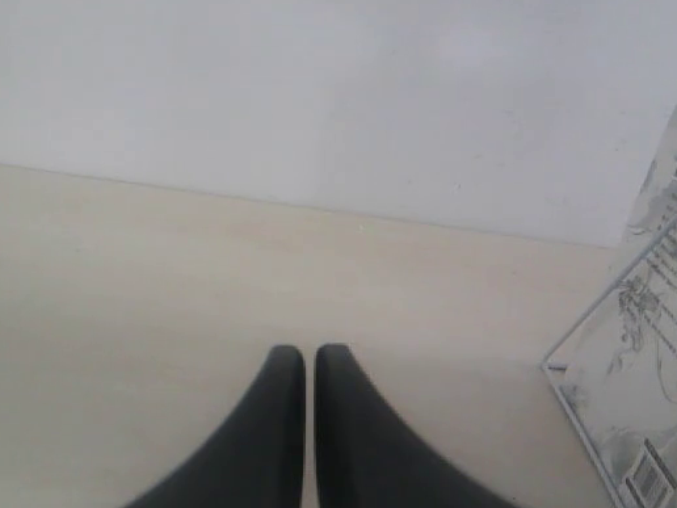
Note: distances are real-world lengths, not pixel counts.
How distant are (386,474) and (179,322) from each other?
427mm

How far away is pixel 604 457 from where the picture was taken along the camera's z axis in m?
0.416

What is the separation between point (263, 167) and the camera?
2.233 feet

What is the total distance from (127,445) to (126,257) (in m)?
0.218

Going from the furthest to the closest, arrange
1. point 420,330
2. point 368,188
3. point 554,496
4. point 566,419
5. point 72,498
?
1. point 368,188
2. point 420,330
3. point 566,419
4. point 554,496
5. point 72,498

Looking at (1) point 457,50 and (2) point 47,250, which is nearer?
(2) point 47,250

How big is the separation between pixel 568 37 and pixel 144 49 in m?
0.403

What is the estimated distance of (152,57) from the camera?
2.058 feet

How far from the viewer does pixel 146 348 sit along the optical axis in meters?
0.449

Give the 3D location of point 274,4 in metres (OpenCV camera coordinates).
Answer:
(-0.059, -0.231, 0.597)

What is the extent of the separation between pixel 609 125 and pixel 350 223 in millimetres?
275

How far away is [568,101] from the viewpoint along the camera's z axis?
64.6 centimetres

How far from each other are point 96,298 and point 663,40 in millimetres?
556

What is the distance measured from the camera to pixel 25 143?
676mm

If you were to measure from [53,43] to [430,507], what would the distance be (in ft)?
2.199

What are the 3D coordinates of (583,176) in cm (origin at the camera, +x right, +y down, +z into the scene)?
(25.5, -8.1, 68.9)

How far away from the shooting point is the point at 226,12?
60.2cm

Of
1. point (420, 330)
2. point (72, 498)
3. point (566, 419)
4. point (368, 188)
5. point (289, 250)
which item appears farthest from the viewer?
point (368, 188)

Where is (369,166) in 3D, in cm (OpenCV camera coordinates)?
(3.2, -9.2, 67.8)

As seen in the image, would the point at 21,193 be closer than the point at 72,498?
No

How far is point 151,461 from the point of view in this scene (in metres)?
0.367

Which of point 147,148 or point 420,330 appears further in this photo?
point 147,148

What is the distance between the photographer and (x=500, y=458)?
0.410m
